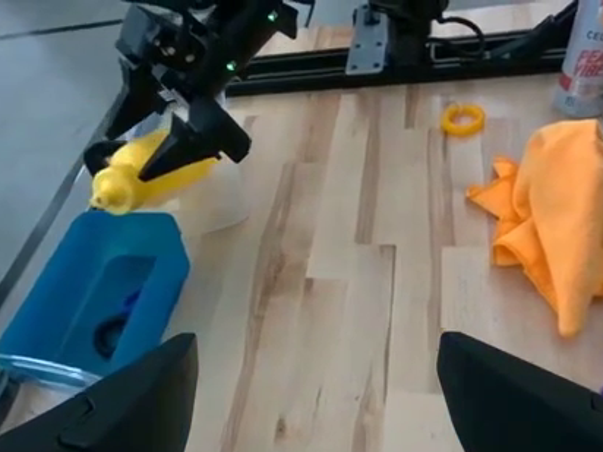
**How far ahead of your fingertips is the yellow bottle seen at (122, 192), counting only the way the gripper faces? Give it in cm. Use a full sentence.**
In the gripper's forward direction, the gap from the tips to the yellow bottle seen at (122, 192) measures 37.6 cm.

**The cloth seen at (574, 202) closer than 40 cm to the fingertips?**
yes

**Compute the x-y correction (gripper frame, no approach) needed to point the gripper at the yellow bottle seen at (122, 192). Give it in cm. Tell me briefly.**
It's 16.8 cm to the left and 3.6 cm down.

